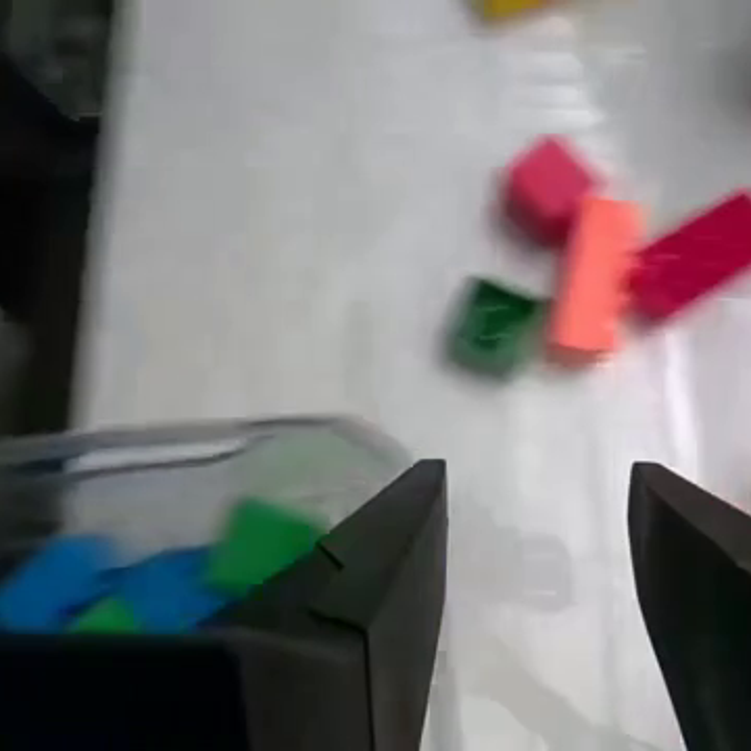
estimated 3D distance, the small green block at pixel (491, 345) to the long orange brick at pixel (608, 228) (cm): 7
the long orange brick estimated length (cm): 7
